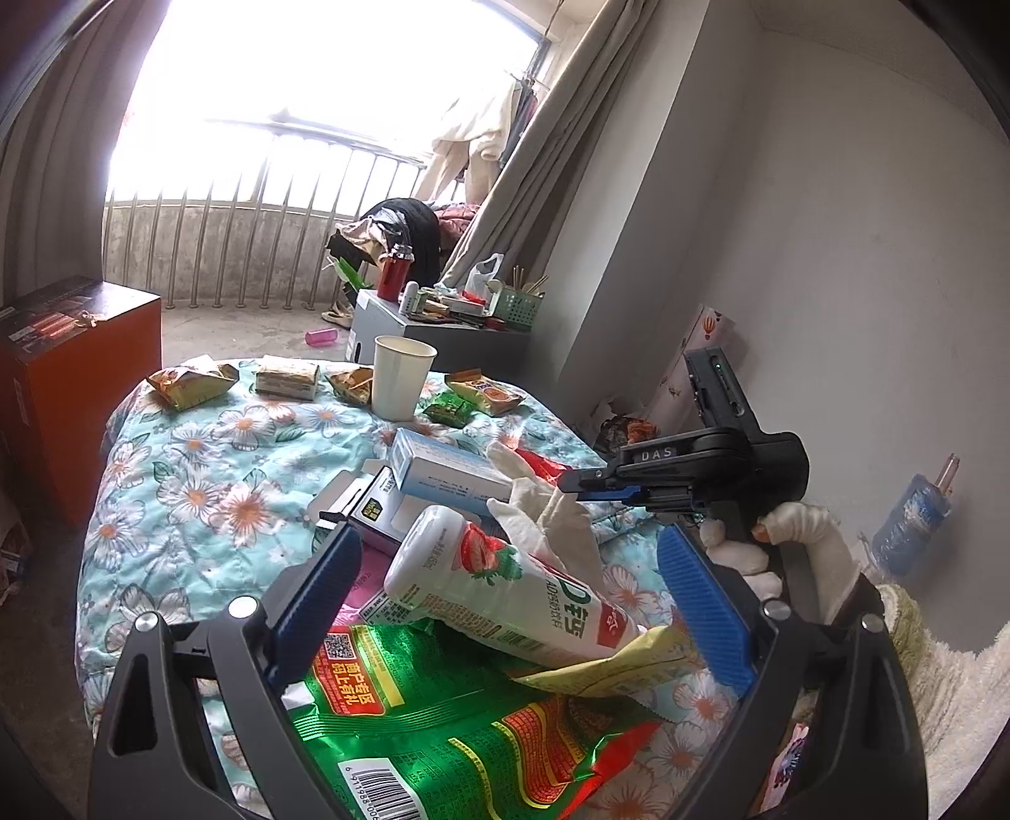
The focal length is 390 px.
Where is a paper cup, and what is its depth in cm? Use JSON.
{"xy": [401, 360], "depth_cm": 39.6}
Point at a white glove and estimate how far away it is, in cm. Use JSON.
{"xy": [566, 542], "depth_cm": 30.3}
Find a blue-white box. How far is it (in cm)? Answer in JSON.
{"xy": [433, 471], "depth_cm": 27.7}
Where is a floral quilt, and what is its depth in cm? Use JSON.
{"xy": [197, 519], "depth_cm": 21.5}
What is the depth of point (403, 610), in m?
0.23
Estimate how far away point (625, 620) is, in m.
0.22
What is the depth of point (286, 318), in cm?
181.7
